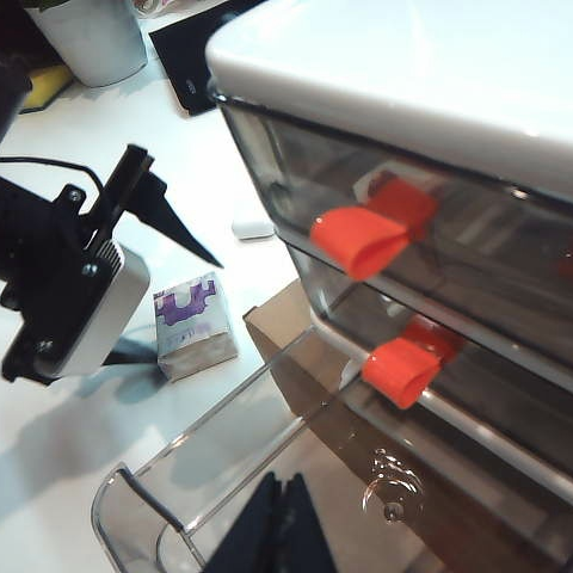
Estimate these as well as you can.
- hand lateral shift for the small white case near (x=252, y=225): left 75 millimeters
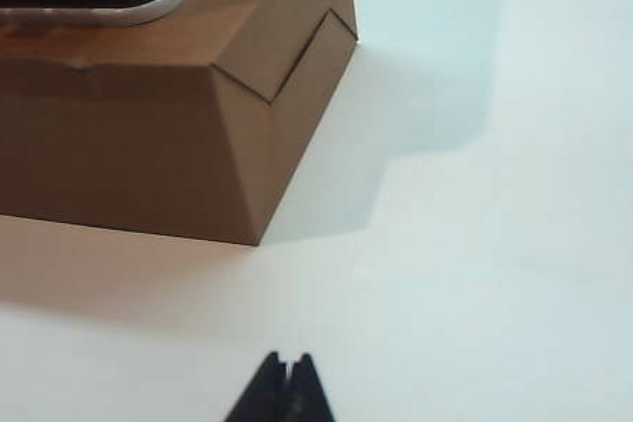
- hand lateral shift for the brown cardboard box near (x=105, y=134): left 94 millimeters
